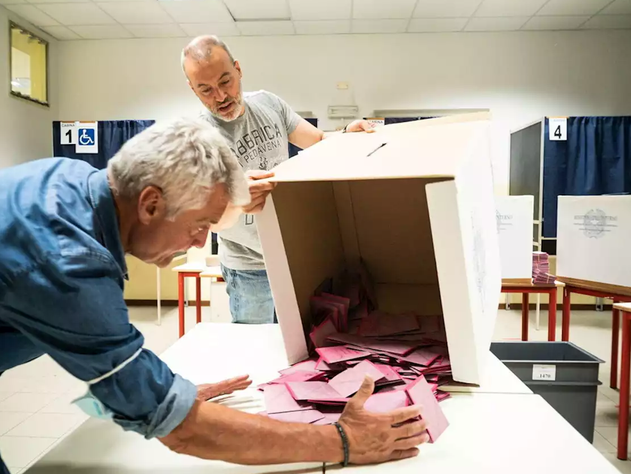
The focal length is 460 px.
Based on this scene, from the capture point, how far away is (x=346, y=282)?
1234 millimetres

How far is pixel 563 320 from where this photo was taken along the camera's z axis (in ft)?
8.56

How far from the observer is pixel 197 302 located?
10.7 ft

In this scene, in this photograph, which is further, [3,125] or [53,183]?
[3,125]

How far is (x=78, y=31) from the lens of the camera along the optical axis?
15.0ft

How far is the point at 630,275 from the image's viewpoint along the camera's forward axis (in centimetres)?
221

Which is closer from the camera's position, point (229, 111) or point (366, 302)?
point (366, 302)

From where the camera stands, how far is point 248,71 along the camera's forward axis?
15.4ft

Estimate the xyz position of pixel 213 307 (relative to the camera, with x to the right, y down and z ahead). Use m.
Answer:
(-0.79, 0.55, 3.50)

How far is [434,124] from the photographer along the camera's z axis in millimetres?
1234

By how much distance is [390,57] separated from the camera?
464 cm

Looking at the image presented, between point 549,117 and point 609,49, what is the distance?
1.07m

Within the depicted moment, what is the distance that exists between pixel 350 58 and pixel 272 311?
384cm

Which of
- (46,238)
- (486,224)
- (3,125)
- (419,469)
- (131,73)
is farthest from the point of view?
(131,73)

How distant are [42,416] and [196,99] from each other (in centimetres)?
346

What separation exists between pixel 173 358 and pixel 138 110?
439cm

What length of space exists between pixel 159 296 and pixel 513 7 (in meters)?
4.03

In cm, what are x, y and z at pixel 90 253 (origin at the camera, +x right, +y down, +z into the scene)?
(-26, 2, 51)

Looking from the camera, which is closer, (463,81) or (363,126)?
(363,126)

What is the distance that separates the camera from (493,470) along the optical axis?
601 millimetres

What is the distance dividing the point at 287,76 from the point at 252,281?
3675 mm

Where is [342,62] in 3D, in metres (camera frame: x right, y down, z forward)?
(0.28, -1.79, 4.68)

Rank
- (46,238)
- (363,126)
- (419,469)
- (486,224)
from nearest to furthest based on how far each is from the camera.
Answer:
(46,238) < (419,469) < (486,224) < (363,126)
